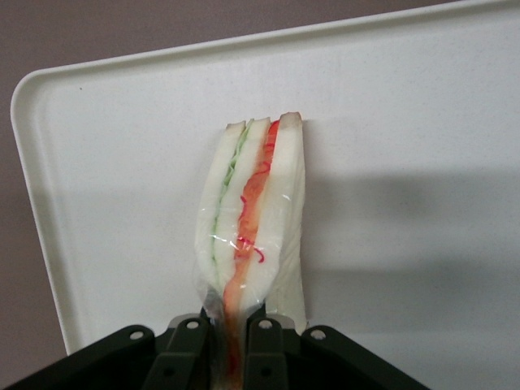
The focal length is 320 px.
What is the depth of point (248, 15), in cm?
19.2
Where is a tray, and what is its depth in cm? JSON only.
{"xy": [405, 97], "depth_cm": 18.2}
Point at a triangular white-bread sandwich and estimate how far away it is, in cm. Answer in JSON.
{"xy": [248, 235], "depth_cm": 14.5}
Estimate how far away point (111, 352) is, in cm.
10.0
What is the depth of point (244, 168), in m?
0.17
